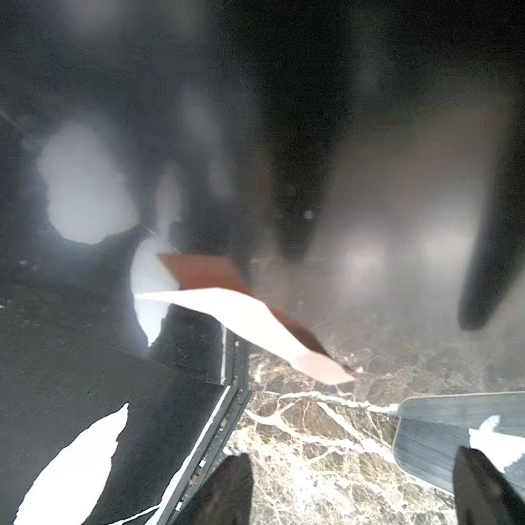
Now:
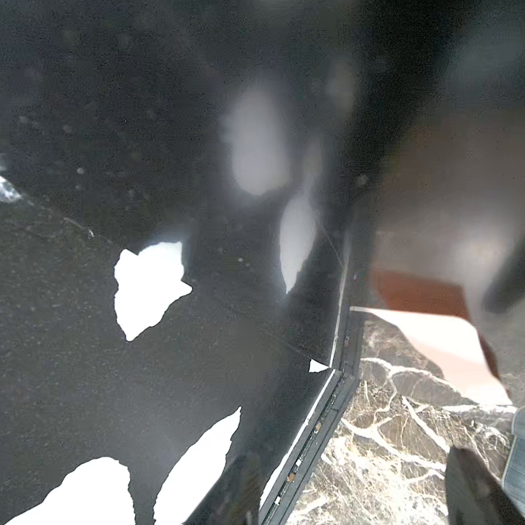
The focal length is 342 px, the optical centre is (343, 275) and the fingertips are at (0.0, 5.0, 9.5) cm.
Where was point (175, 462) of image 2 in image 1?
[43, 467]
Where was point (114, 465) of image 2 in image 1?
out of view
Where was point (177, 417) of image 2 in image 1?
[42, 414]
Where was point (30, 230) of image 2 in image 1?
out of view
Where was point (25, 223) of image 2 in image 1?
out of view
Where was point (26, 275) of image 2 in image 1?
out of view
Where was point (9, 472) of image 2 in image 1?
out of view
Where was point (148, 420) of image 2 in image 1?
[1, 417]
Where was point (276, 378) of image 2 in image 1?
[169, 379]
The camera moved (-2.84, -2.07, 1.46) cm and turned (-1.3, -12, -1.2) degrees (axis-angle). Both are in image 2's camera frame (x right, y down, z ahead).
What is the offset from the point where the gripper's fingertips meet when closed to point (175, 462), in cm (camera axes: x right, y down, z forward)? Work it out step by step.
Match in image 1: (43, 467)
Lens distortion: small
With the camera's turn undone = (43, 467) rotated by (1.3, 12, 1.2) degrees = (151, 427)
Shift in y = 427 − 462 = -35 px
Pixels from centre = 427 − 275 = 152 px
Depth = (focal length × move down − pixels from centre × move ahead) / shift = (342 × (-2.07) − 152 × 1.46) / (-35) = (-707.94 − 221.92) / (-35) = -929.86 / (-35) = 26.6 cm
Right of the camera ≈ -13.1 cm
Down from the camera ≈ 13.7 cm
Offset = (right, down, depth) − fingertips = (-13.1, 13.7, 26.6) − (0.0, 5.0, 9.5) = (-13.1, 8.7, 17.1) cm
Between the fingers? no
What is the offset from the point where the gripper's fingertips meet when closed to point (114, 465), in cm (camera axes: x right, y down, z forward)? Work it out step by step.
Match in image 1: out of view, so can't triangulate
Estimated depth ≈ 22.7 cm
Right of the camera ≈ -15.2 cm
Down from the camera ≈ 11.8 cm
Offset = (right, down, depth) − fingertips = (-15.2, 11.8, 22.7) − (0.0, 5.0, 9.5) = (-15.2, 6.8, 13.2) cm
Between the fingers? no
